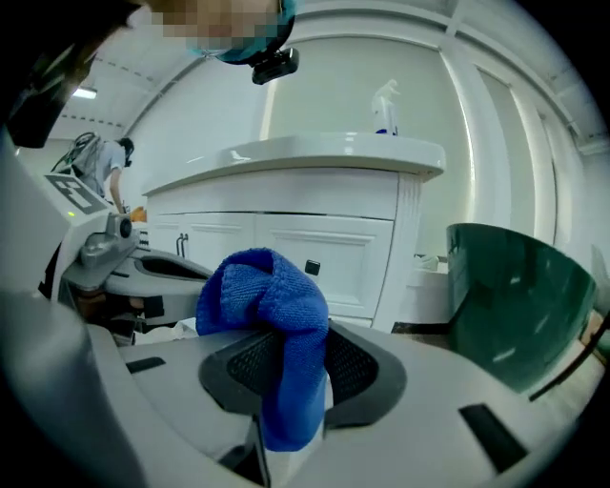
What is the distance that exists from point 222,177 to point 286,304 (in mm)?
375

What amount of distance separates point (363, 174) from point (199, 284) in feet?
1.004

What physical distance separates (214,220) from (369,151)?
38.7cm

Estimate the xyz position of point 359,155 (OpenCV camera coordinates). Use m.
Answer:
(0.092, -0.155, 0.206)

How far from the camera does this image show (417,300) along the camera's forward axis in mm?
718

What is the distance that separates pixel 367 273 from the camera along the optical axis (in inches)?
11.46

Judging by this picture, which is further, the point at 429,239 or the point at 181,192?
the point at 429,239

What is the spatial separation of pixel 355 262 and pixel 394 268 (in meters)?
0.085

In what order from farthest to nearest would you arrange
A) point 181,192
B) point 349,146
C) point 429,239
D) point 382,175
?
1. point 429,239
2. point 181,192
3. point 382,175
4. point 349,146

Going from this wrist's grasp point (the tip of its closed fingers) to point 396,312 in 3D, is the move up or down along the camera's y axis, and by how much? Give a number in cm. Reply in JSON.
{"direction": "down", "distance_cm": 9.6}

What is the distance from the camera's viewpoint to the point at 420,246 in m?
0.828

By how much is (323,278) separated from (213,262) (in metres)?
0.323

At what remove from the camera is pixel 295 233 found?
0.302 meters

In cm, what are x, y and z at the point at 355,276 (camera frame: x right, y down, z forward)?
(11.0, 6.0, 30.3)

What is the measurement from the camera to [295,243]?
31.4 cm

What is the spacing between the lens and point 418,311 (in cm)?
72.9

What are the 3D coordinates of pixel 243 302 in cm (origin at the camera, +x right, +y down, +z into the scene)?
(-3.4, 3.0, 7.5)

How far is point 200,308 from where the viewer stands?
0.081 m

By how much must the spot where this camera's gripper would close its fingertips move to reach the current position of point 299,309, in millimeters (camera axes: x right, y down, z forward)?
(4, -20, -30)

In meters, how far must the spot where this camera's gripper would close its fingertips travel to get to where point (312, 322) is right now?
0.034

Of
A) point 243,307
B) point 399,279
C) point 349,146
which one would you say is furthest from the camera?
point 399,279

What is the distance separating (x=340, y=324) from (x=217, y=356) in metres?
0.072

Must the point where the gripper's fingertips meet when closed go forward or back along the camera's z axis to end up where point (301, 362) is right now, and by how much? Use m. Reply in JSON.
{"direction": "back", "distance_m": 0.029}

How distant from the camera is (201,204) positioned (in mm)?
347

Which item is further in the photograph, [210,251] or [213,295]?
[210,251]

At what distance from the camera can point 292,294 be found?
3.06 inches

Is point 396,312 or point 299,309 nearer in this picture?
point 299,309
